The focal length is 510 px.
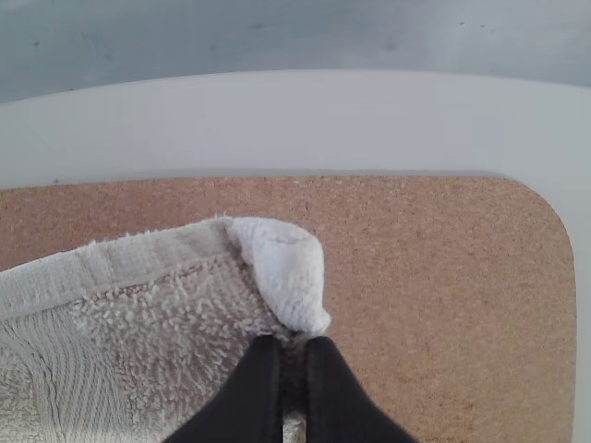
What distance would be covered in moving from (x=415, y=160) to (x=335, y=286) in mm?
79

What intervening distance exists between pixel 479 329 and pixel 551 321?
1.51 inches

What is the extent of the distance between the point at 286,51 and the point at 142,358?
0.202 metres

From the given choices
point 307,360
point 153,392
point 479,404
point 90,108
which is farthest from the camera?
point 90,108

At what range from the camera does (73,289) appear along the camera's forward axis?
100 mm

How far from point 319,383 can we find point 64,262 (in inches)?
2.50

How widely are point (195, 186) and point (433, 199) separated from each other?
0.106 m

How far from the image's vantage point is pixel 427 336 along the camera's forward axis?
205mm

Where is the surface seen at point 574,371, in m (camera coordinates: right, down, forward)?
(0.130, 0.066, 0.201)

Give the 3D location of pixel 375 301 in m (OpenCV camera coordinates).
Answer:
(0.030, 0.028, 0.208)

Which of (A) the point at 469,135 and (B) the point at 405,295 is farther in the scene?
(A) the point at 469,135

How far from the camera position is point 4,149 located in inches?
9.82

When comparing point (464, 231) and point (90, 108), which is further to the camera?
point (90, 108)

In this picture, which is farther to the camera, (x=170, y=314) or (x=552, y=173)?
(x=552, y=173)

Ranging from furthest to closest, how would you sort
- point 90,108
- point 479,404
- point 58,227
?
1. point 90,108
2. point 58,227
3. point 479,404

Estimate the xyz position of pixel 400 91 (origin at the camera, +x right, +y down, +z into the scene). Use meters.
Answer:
(0.051, -0.074, 0.254)

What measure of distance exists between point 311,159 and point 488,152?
9.2 centimetres

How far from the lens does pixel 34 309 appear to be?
0.099m

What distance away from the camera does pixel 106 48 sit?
0.251 metres

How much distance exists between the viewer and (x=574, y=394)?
20.0 cm

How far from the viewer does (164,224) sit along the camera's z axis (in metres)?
0.217

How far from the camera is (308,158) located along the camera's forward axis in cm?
24.4

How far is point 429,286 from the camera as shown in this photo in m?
0.209
